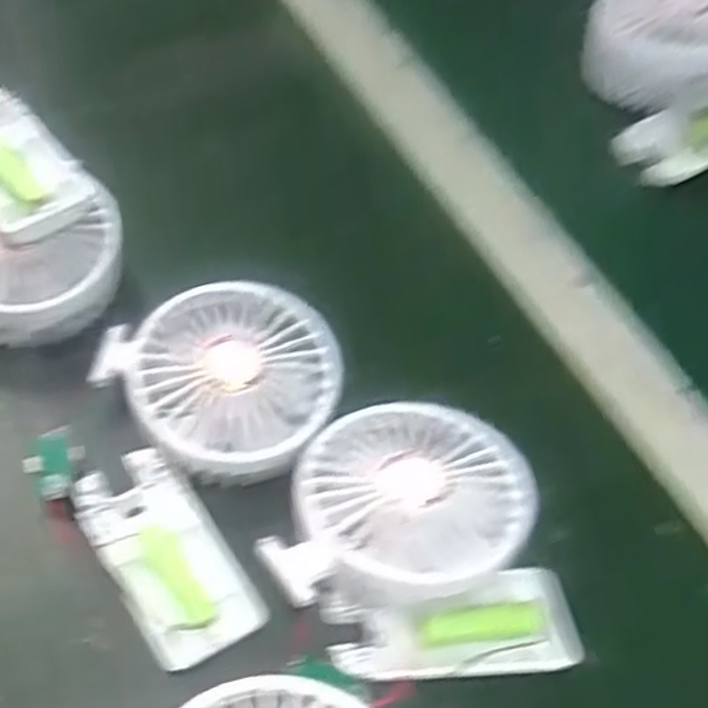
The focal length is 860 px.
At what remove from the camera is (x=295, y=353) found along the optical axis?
1.231 feet

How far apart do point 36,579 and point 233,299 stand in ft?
0.50

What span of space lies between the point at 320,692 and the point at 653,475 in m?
0.23

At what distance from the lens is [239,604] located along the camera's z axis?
13.54 inches

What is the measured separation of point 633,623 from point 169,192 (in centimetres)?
30.1

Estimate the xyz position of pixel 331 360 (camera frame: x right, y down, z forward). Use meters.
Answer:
(-0.012, 0.004, 0.380)

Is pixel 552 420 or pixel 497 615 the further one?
pixel 552 420

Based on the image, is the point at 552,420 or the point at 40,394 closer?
the point at 40,394

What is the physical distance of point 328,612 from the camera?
1.145 ft

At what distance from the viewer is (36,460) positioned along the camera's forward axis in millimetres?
354

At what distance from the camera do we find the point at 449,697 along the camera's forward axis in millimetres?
349

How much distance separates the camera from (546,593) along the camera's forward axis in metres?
0.37

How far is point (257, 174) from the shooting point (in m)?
0.46

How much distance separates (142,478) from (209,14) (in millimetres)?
314

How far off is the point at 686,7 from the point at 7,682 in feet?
1.65

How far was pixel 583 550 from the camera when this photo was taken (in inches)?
15.62

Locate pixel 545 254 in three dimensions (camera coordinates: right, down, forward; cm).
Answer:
(9.4, -4.8, 49.6)

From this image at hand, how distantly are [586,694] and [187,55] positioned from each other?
0.40m

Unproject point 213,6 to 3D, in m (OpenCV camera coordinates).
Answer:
(-0.090, -0.205, 0.552)

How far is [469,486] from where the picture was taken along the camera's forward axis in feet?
1.14
